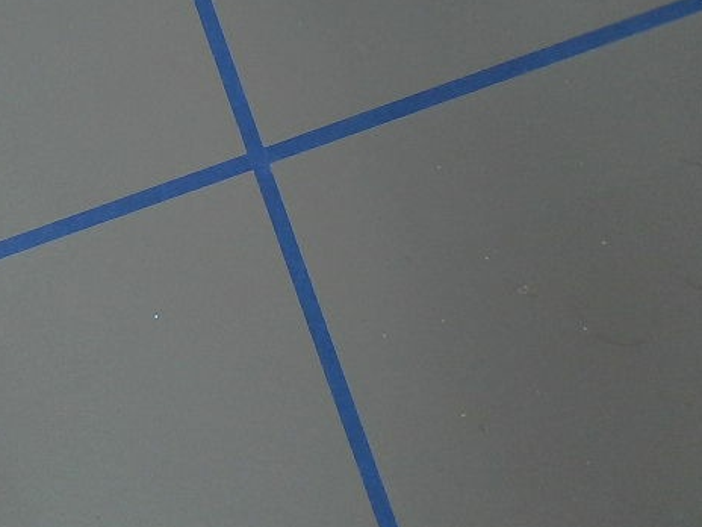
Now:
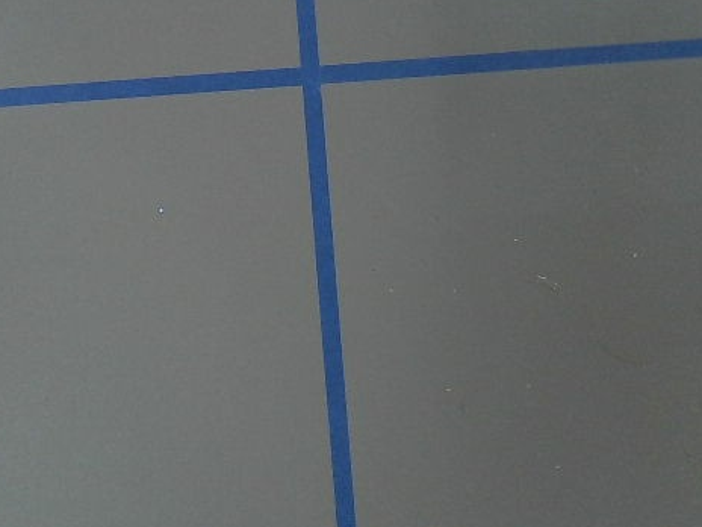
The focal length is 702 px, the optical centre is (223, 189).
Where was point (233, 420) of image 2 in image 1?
[272, 493]
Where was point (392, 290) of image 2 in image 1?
[385, 334]
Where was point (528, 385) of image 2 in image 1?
[538, 391]
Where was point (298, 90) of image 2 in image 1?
[250, 174]
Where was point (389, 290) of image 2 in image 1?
[383, 335]
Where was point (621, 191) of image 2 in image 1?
[572, 187]
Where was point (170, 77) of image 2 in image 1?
[133, 195]
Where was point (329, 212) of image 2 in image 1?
[308, 278]
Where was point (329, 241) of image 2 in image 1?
[315, 305]
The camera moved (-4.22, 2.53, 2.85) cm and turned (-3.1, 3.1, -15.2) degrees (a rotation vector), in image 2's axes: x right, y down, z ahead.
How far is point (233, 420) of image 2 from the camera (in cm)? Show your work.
Same point in image 1: (272, 493)
Lens distortion: small
With the camera's turn undone = (272, 493) rotated by (3.1, -3.1, 15.2) degrees = (159, 447)
Disparity in x = 159 - 233 = -74 px
Pixels from centre = 159 - 223 = -64 px
Depth = (focal length · move right - pixels from centre · move ahead) / disparity = (702 · (-4.22) - (-64) · 2.85) / (-74) = (-2962.44 - (-182.4)) / (-74) = -2780.04 / (-74) = 37.6 cm
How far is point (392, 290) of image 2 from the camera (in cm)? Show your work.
Same point in image 1: (385, 334)
Lens distortion: small
With the camera's turn undone = (385, 334) rotated by (3.1, -3.1, 15.2) degrees = (307, 326)
Disparity in x = 307 - 392 = -85 px
Pixels from centre = 307 - 223 = 84 px
Depth = (focal length · move right - pixels from centre · move ahead) / disparity = (702 · (-4.22) - 84 · 2.85) / (-85) = (-2962.44 - 239.4) / (-85) = -3201.84 / (-85) = 37.7 cm
